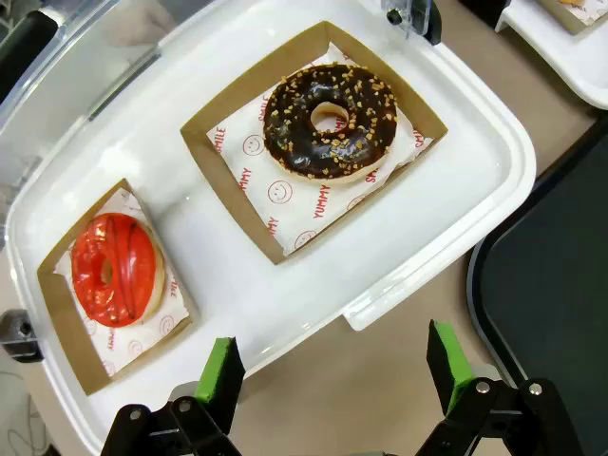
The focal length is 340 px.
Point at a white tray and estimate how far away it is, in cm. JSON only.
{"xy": [471, 180], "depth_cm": 22.2}
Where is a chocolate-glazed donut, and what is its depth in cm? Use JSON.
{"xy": [343, 156], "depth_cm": 21.1}
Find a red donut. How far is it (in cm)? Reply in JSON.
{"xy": [117, 260], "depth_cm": 22.8}
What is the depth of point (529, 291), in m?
0.210
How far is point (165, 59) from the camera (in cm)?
28.5
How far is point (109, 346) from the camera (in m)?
0.265
